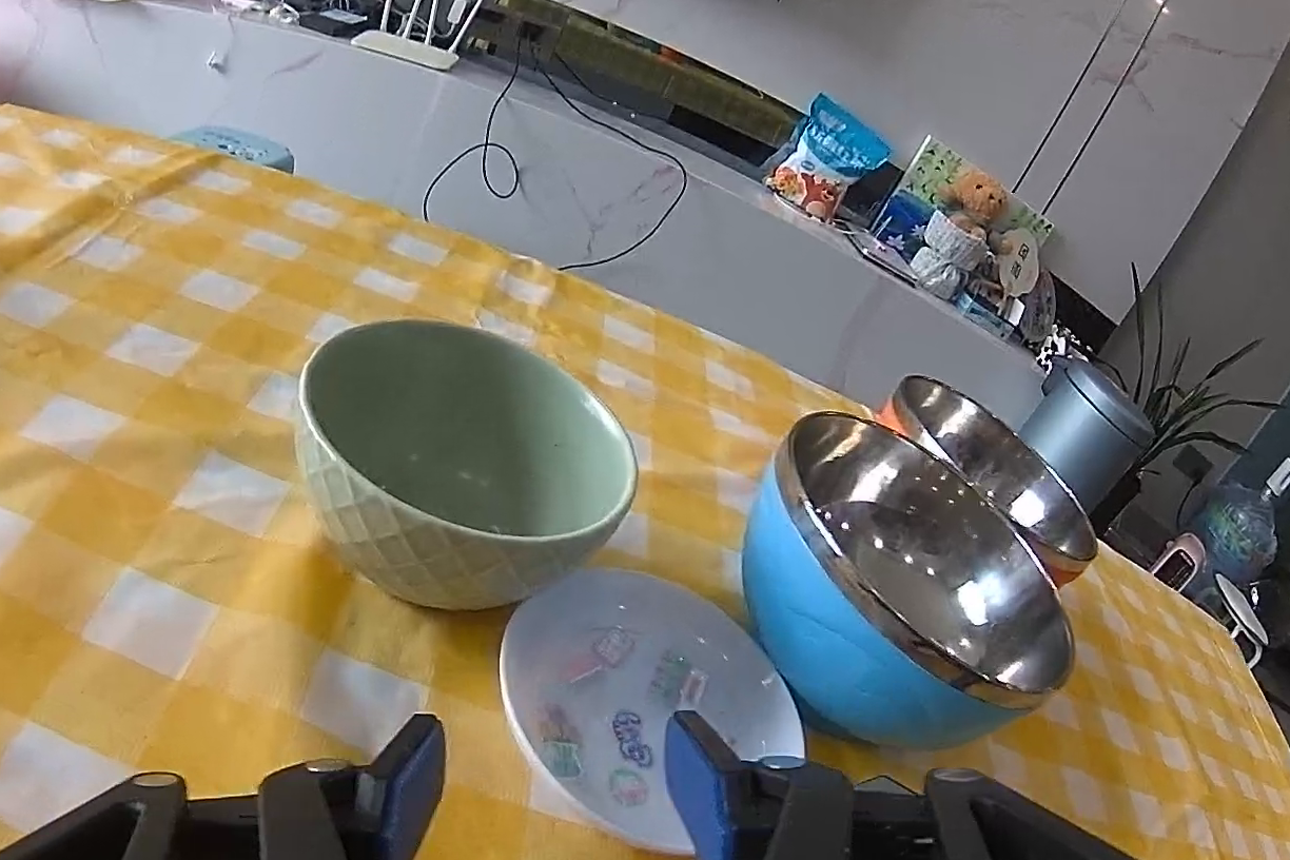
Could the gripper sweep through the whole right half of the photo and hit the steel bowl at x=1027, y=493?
yes
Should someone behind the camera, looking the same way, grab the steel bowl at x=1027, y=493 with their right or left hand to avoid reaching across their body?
right
